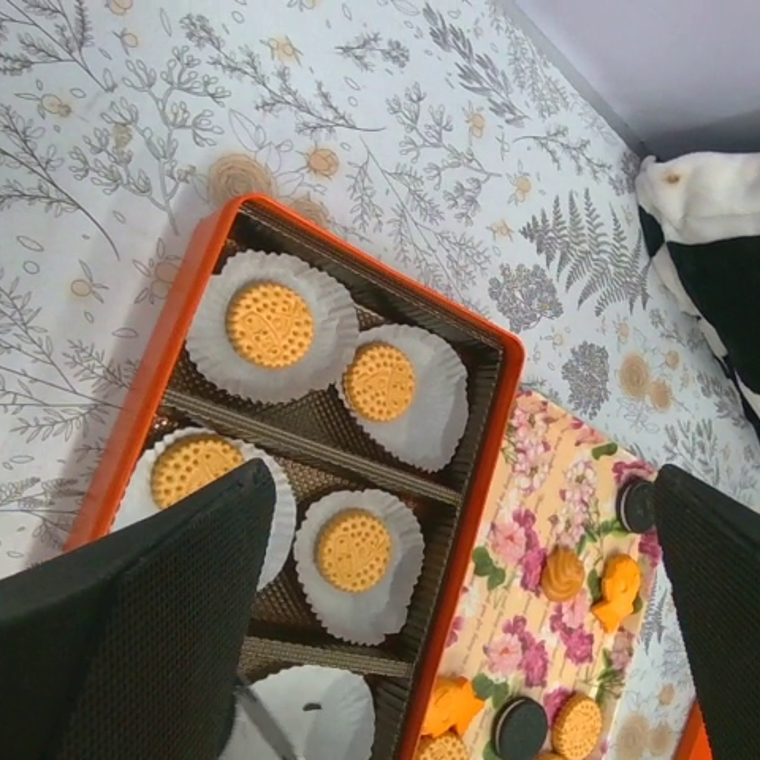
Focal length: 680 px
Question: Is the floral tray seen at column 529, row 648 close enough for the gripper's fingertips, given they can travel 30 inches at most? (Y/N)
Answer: Y

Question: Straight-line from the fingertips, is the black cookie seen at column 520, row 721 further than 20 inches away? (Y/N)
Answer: N

